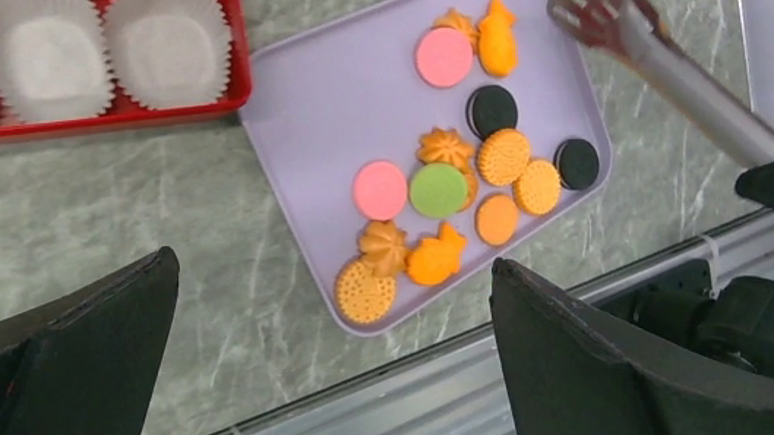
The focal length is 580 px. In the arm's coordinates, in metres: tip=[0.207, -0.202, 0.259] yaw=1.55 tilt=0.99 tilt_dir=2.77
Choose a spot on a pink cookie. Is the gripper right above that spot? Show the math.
Pink cookie: at (446, 53)
Spot straight below the gripper: (171, 231)
Offset right in the image ≈ 0.198 m
Offset up in the image ≈ 0.136 m
Image right, in the arm's axes = (cos(yaw), sin(yaw)) = (cos(1.55), sin(1.55)) = (0.021, 1.000)
Image up, in the arm's axes = (-sin(yaw), cos(yaw)) = (-1.000, 0.021)
Move = offset right * image right + offset up * image up = 0.198 * (0.021, 1.000) + 0.136 * (-1.000, 0.021) = (-0.132, 0.201) m
Goal = tip + move = (0.207, -0.202) + (-0.132, 0.201) = (0.075, -0.001) m
Distance to move = sqrt((-0.132)^2 + 0.201^2) = 0.240 m
Lined up (within 0.02 m)? 0.240 >= 0.02, so no
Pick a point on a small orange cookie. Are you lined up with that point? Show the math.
Small orange cookie: at (505, 151)
Spot straight below the gripper: (171, 231)
Offset right in the image ≈ 0.252 m
Offset up in the image ≈ 0.062 m
Image right, in the arm's axes = (cos(yaw), sin(yaw)) = (cos(1.55), sin(1.55)) = (0.021, 1.000)
Image up, in the arm's axes = (-sin(yaw), cos(yaw)) = (-1.000, 0.021)
Move = offset right * image right + offset up * image up = 0.252 * (0.021, 1.000) + 0.062 * (-1.000, 0.021) = (-0.057, 0.253) m
Goal = tip + move = (0.207, -0.202) + (-0.057, 0.253) = (0.150, 0.051) m
Distance to move = sqrt((-0.057)^2 + 0.253^2) = 0.259 m
Lined up (within 0.02 m)? 0.259 >= 0.02, so no
